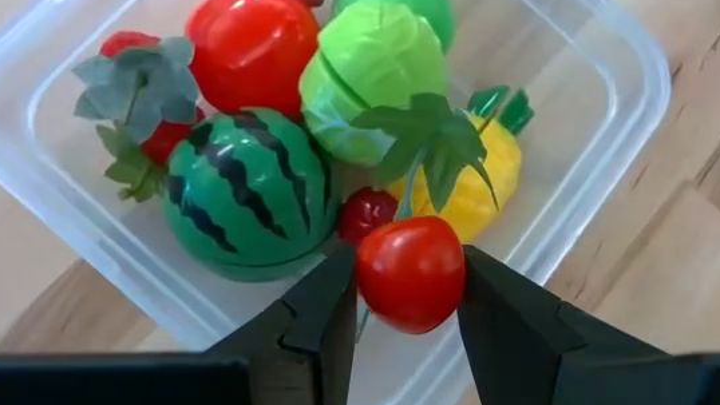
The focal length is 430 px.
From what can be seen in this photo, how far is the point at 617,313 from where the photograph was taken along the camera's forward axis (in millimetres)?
200

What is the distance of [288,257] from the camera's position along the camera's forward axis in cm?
14.2

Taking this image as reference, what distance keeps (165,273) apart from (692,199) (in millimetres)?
252

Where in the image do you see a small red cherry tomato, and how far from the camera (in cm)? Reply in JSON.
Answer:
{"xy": [410, 270], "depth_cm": 8.9}

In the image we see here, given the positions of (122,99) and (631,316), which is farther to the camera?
(631,316)

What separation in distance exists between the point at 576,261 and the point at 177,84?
0.185m

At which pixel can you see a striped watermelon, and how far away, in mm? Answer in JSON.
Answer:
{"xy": [244, 189], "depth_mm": 131}

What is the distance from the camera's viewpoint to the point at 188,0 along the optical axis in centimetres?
20.3

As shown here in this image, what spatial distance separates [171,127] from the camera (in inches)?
5.91

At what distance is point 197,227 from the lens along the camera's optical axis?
13.4 centimetres

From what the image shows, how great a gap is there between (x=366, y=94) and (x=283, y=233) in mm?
50

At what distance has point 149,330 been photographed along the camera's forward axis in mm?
186

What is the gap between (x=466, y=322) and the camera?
94 mm

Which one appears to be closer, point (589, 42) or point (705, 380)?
point (705, 380)

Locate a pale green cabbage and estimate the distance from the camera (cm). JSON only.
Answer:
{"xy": [371, 79], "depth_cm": 12.7}

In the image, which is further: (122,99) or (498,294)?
(122,99)

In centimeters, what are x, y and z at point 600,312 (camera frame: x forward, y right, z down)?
(20.0, 11.3, 5.2)

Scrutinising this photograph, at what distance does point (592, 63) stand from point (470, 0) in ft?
0.227

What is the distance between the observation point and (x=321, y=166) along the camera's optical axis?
144mm

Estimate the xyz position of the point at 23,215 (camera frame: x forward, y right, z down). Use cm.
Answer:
(18.7, -14.2, 0.6)
